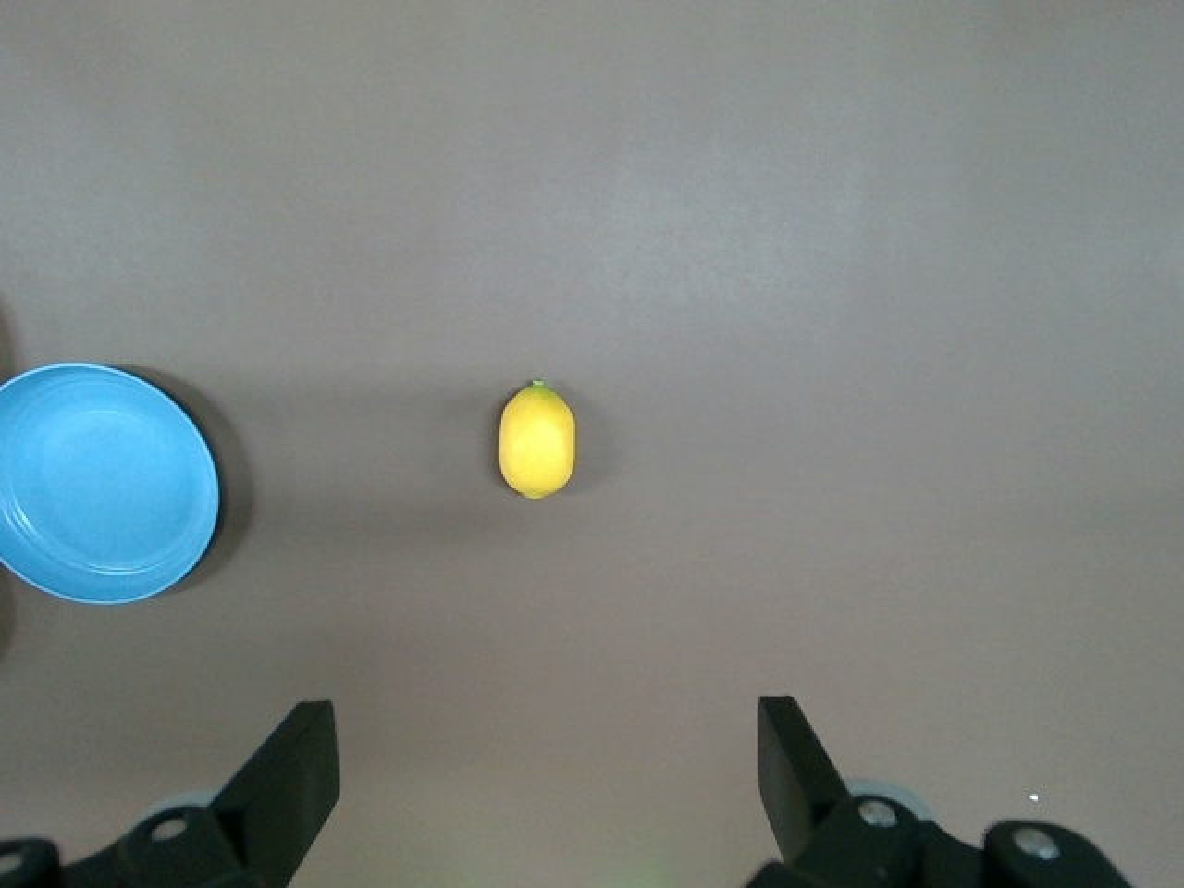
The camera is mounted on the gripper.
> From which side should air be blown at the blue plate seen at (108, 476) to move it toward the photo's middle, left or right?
left
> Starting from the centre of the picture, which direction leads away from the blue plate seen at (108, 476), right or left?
right
